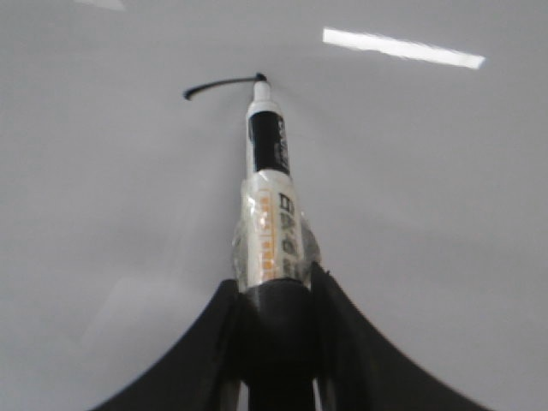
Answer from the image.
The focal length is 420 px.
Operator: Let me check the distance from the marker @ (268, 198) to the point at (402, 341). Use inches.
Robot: The direct distance between the marker @ (268, 198) and the point at (402, 341) works out to 4.6 inches.
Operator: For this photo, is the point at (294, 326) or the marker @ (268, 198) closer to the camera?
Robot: Of the point at (294, 326) and the marker @ (268, 198), the camera is closer to the point at (294, 326).
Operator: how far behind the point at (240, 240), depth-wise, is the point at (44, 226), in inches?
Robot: Depth-wise, the point at (44, 226) exceeds the point at (240, 240) by 3.5 inches.
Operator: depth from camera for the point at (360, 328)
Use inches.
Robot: From the lens, the point at (360, 328) is about 3.3 inches away.
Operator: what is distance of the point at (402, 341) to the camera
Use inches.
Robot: In this image, the depth of the point at (402, 341) is roughly 7.9 inches.
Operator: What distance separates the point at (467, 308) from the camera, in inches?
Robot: Relative to the camera, the point at (467, 308) sits at a depth of 7.5 inches.
